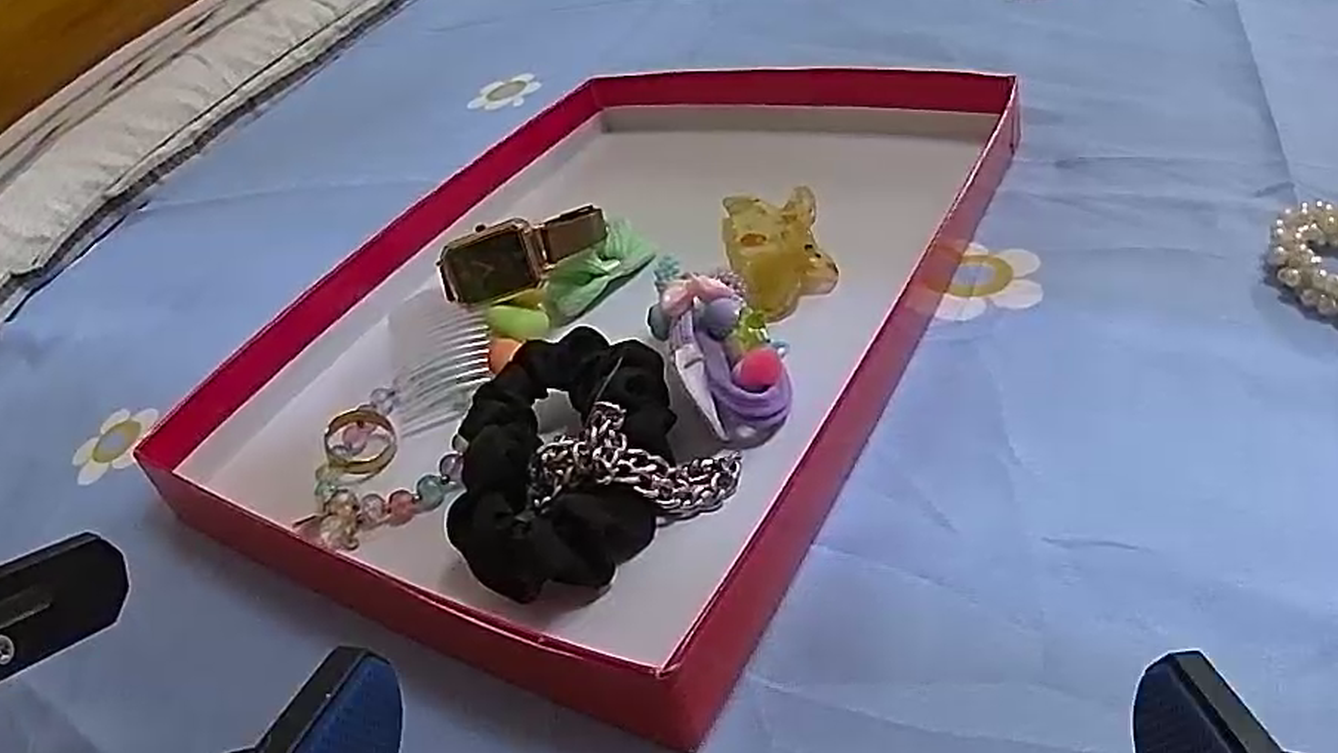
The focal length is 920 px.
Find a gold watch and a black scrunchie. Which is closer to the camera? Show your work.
Gold watch: at (506, 257), depth ≈ 28.3 cm
Black scrunchie: at (514, 544), depth ≈ 19.9 cm
Comparison: 19.9 < 28.3
Closer to the camera: black scrunchie
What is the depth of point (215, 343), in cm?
34.4
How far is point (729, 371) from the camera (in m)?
0.243
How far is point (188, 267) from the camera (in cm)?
41.8
